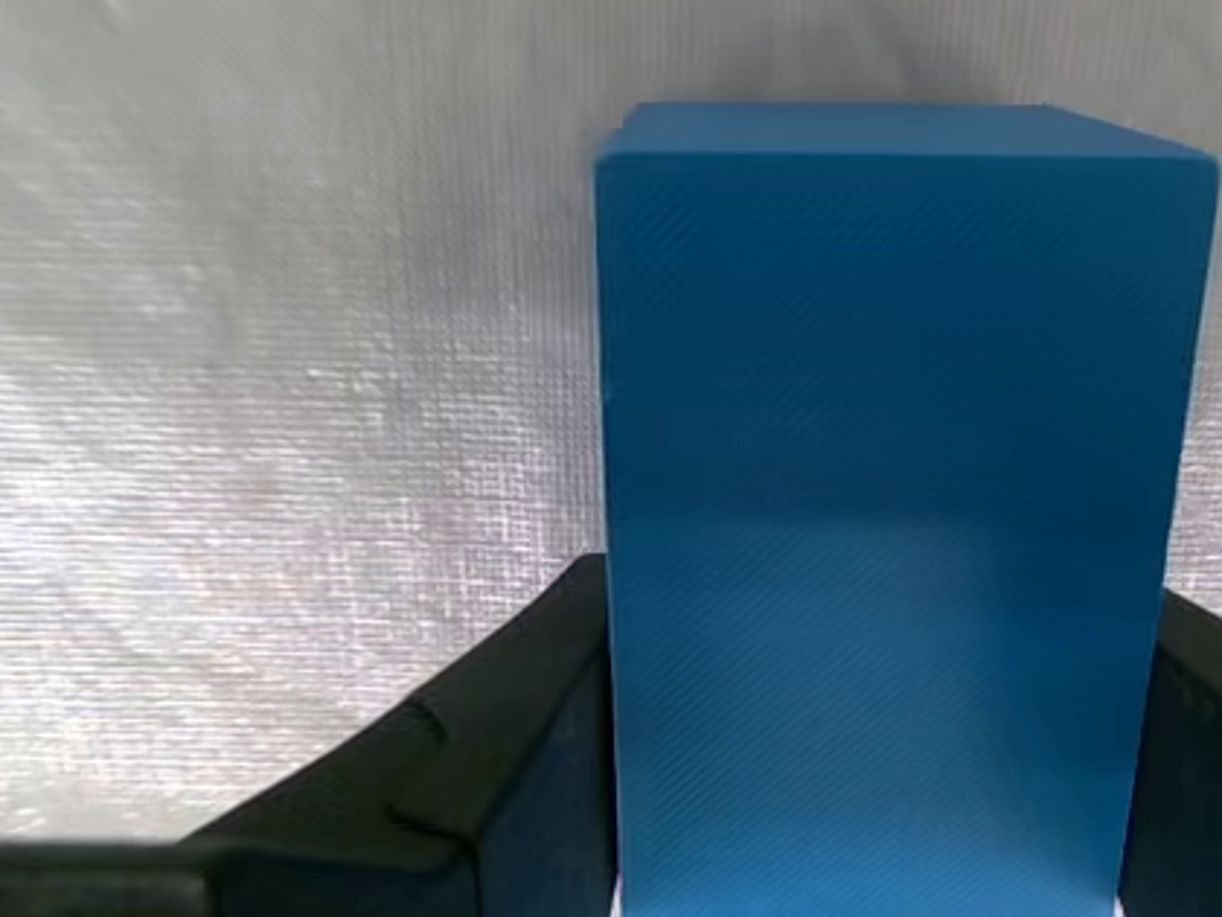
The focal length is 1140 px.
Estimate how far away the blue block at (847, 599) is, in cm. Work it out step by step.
True size ≈ 3.9 cm
Opposite edges: (612, 599), (1159, 599)
Apparent size = 1159 - 612 = 547 px
Depth = focal length · true size / apparent size = 1140 · 3.9 / 547 = 8.1 cm
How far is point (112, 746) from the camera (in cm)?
13.6
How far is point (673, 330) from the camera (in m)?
0.075
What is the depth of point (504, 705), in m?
0.073
